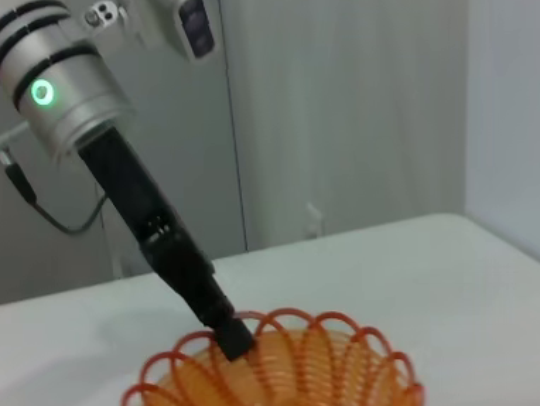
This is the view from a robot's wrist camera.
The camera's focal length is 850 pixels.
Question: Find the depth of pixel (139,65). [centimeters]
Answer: 210.6cm

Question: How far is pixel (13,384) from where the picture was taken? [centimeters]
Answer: 64.8cm

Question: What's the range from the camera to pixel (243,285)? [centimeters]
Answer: 78.1cm

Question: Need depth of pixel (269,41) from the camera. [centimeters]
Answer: 184.8cm

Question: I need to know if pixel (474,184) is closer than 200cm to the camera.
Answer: yes

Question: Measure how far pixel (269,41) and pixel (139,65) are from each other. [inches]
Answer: 16.1in

